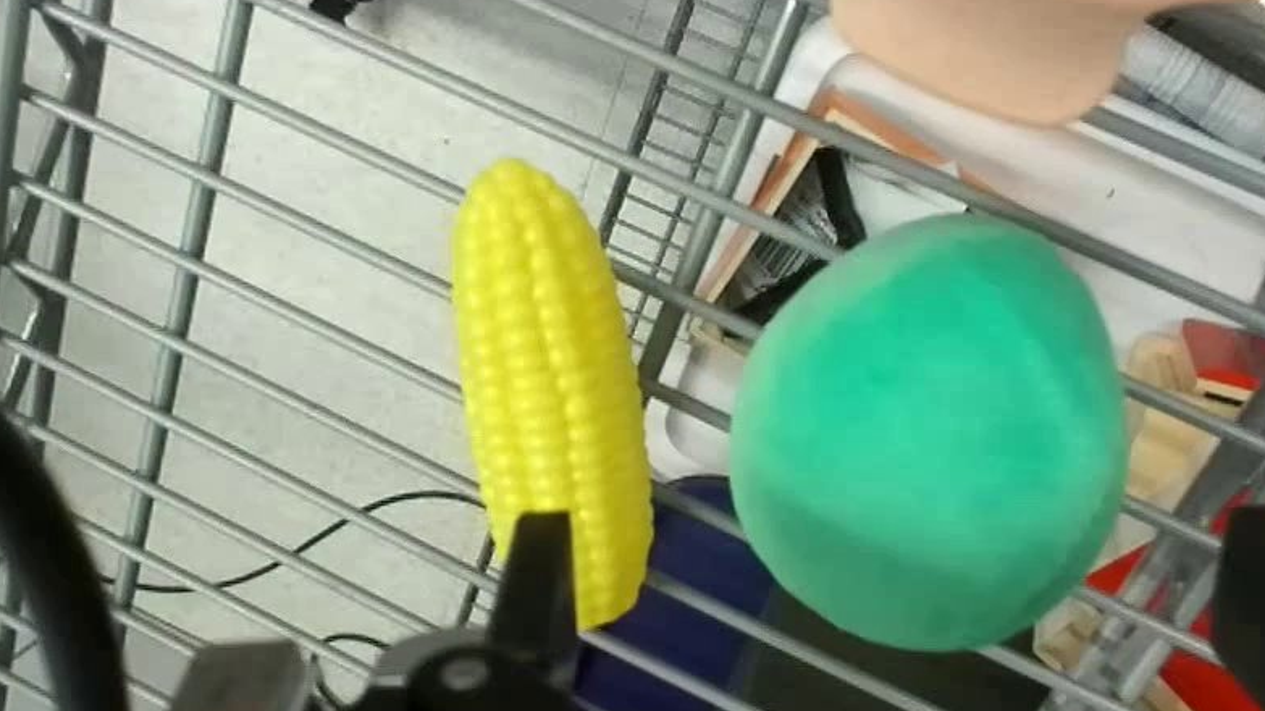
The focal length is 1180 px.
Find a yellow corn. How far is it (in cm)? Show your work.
Location: (551, 383)
Edges: (462, 404), (640, 383)
Span in the image = √((640 − 462)² + (404 − 383)²) = 179 px
True span ≈ 3.3 cm
Distance from the camera = focal length × true span / span in the image = 1180 × 3.3 / 179 = 21.8 cm
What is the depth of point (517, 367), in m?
0.209
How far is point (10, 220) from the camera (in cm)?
28.4
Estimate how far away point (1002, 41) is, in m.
0.171
